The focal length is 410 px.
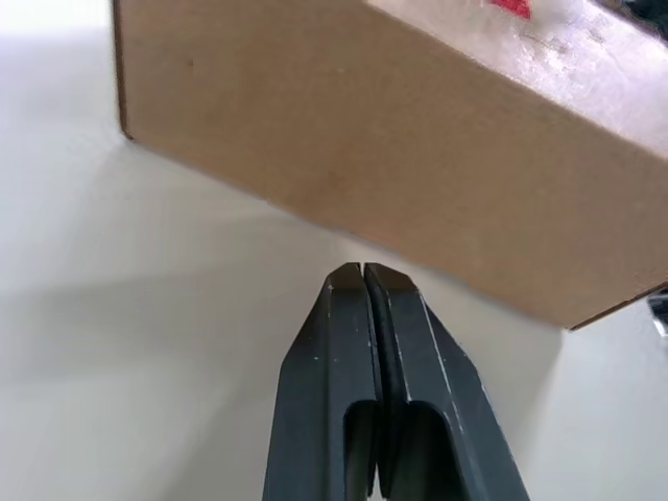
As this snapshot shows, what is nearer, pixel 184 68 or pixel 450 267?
pixel 184 68

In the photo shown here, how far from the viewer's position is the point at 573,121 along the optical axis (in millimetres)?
76

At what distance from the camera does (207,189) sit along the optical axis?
4.53 inches

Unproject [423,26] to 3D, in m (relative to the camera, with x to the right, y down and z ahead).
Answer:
(0.016, -0.040, 0.072)

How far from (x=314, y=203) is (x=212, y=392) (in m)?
0.056

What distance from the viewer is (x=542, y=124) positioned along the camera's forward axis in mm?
82

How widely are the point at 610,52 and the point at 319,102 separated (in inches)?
2.91

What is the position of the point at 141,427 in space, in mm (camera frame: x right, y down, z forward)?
(-39, 36, 82)

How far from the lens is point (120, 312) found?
0.092 meters

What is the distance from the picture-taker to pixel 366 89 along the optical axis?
8.1cm

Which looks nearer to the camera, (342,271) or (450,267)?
(342,271)

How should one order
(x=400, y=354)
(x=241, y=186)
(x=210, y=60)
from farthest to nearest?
1. (x=241, y=186)
2. (x=210, y=60)
3. (x=400, y=354)

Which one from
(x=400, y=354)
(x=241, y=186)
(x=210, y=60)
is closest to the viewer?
(x=400, y=354)

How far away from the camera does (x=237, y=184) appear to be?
0.118 meters

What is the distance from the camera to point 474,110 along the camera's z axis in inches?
3.19

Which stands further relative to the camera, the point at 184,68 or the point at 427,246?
the point at 427,246

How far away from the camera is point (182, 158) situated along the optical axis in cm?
11.6

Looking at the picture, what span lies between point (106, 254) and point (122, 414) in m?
0.038

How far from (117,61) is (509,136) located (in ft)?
0.293

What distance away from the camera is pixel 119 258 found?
99 millimetres

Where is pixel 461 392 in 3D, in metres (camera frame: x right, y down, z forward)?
(0.018, 0.020, 0.059)

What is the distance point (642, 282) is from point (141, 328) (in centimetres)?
13.3
